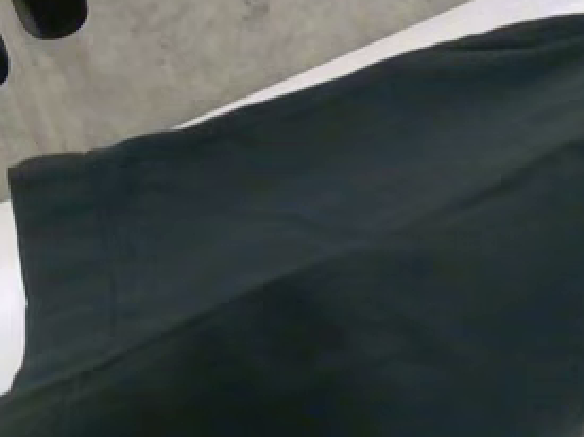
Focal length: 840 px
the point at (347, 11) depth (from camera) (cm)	79
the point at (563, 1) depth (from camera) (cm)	79
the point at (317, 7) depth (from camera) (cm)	78
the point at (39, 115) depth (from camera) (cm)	66
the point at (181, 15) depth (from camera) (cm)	71
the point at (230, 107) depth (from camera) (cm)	74
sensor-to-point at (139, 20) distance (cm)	69
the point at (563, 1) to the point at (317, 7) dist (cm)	23
